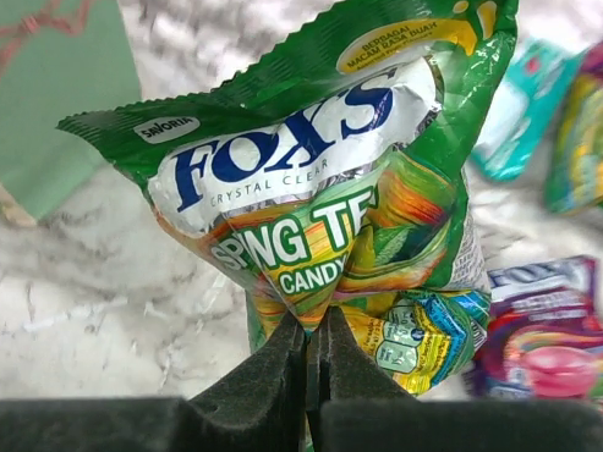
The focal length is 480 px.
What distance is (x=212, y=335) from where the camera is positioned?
0.32m

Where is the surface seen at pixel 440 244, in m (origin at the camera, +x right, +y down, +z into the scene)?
(0.038, 0.005, 0.130)

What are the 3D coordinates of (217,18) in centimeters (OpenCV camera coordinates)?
(-6.7, -16.5, 39.8)

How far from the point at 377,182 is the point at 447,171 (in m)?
0.02

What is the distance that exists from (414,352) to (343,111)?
0.245 ft

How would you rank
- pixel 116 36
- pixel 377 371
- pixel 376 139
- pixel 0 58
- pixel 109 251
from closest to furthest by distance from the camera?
pixel 377 371
pixel 376 139
pixel 0 58
pixel 116 36
pixel 109 251

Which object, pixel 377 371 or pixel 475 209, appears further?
pixel 475 209

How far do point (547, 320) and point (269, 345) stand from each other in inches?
9.45

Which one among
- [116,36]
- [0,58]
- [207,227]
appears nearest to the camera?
[207,227]

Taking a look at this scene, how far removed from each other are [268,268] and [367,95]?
0.05 metres

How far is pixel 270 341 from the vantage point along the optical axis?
0.11 meters

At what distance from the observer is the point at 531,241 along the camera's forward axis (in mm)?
359

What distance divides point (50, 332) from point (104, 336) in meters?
0.03

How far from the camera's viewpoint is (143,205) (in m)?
0.34

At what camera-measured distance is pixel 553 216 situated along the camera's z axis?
0.37 m

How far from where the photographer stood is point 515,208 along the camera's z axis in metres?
0.37

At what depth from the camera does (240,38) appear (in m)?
0.39

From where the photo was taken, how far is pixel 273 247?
0.401 ft

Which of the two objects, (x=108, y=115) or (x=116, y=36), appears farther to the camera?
(x=116, y=36)

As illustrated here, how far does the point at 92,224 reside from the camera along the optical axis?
0.34 m

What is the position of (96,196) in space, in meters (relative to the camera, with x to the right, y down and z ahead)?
(-0.140, -0.020, 0.341)

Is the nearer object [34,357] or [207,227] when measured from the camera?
[207,227]

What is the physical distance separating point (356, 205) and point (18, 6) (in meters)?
0.20
